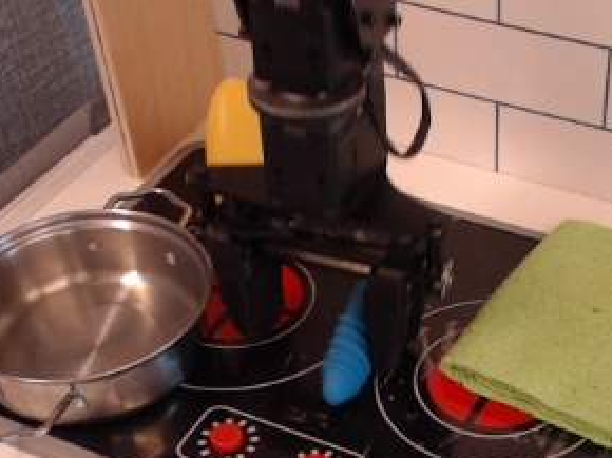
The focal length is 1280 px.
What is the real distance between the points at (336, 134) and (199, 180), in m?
0.06
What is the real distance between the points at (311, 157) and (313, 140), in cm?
0.7
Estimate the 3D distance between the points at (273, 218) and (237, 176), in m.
0.02
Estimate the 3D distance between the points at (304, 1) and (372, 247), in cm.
9.9
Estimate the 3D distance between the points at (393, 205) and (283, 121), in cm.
5.0
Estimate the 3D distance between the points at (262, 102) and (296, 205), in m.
0.04
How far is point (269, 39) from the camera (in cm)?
41.1
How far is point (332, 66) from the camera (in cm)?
41.3
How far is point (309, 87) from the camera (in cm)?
41.7
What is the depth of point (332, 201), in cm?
44.6
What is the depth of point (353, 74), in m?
0.43
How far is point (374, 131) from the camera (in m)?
0.47
